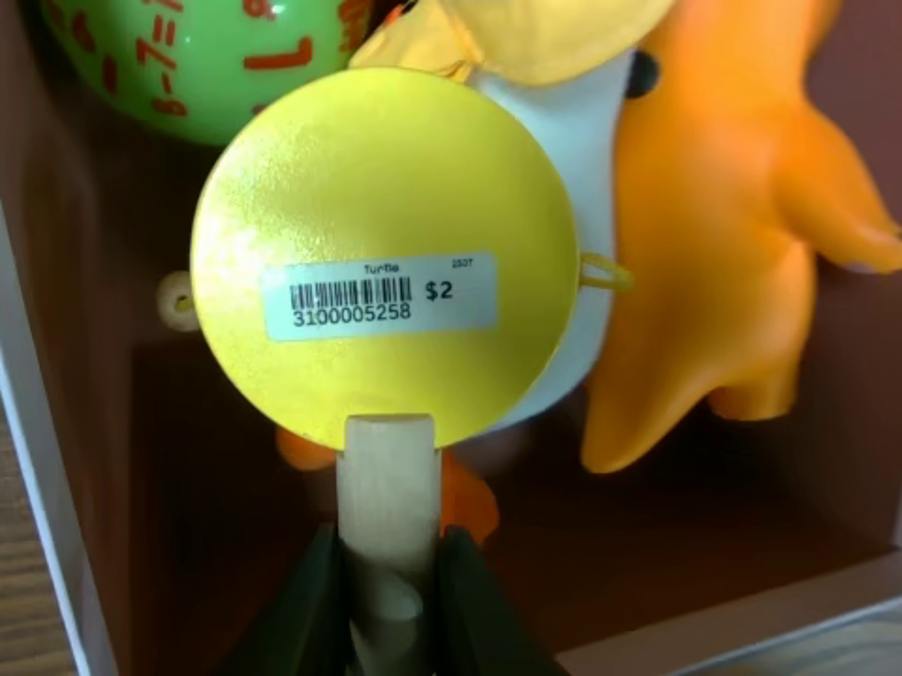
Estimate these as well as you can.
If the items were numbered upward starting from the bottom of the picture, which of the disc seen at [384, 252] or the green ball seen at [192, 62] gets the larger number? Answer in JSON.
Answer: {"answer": "the green ball"}
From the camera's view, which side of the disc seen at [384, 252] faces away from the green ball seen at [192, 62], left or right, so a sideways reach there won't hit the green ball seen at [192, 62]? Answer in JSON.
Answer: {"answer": "right"}
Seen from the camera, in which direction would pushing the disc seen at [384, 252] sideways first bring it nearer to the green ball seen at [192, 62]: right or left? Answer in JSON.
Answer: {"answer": "left"}
